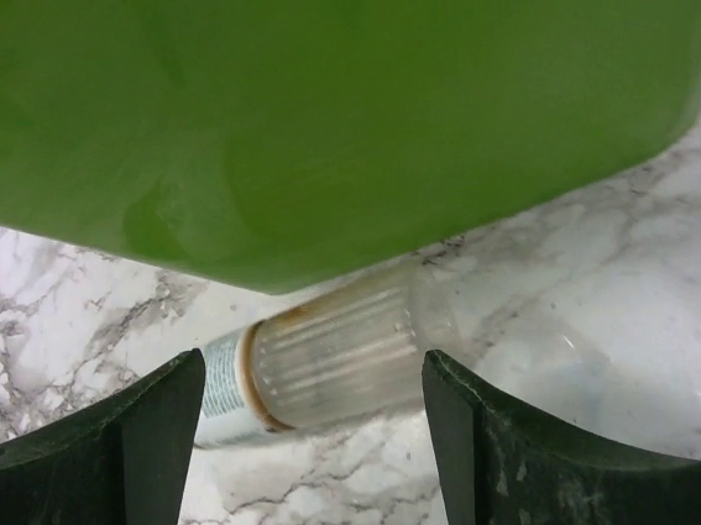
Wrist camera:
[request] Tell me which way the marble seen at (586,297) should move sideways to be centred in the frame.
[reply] left
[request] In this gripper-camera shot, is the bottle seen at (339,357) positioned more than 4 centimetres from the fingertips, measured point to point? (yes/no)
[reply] yes
